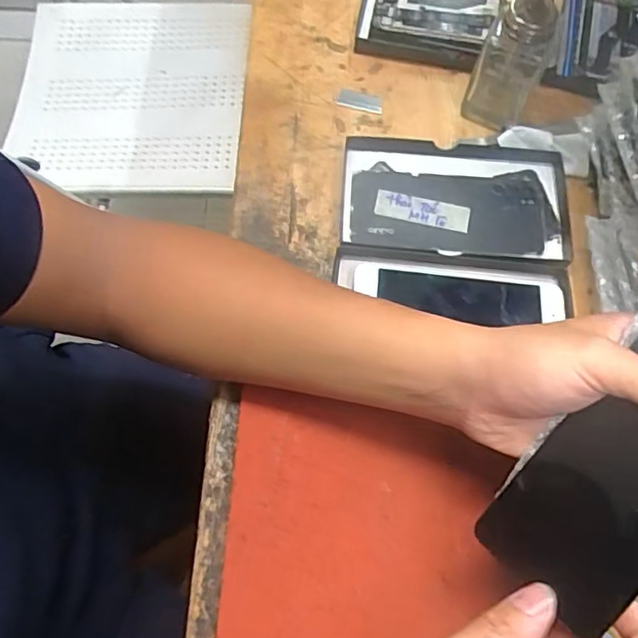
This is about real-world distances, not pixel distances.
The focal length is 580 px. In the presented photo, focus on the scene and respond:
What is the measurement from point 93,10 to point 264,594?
89.0cm

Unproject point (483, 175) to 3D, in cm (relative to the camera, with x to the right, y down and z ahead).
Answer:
(13.6, -11.9, 48.1)

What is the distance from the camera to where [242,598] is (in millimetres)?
349

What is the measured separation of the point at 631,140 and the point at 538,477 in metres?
0.38

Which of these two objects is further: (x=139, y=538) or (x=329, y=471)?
(x=139, y=538)

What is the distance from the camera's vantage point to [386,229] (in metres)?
0.46

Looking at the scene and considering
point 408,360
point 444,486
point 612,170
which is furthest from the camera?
point 612,170

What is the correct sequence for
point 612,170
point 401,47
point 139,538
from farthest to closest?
point 139,538
point 401,47
point 612,170

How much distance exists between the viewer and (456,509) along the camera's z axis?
0.37 meters

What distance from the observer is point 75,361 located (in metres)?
0.60

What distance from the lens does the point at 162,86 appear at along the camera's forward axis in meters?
0.87

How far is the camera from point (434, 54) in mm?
524

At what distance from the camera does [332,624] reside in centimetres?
34.4

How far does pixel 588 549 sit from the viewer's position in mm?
584

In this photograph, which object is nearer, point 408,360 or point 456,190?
point 408,360

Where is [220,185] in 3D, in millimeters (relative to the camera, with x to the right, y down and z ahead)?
(-132, -180, 792)

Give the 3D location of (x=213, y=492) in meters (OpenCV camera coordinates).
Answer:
(-0.067, 0.111, 0.375)

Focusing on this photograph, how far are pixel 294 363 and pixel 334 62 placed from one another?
0.31 meters

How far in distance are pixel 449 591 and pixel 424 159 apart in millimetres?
324

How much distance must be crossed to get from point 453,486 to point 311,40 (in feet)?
1.33

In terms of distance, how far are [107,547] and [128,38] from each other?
2.396ft

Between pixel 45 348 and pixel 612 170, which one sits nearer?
pixel 612 170

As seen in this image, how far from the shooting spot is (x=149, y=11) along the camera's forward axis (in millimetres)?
901
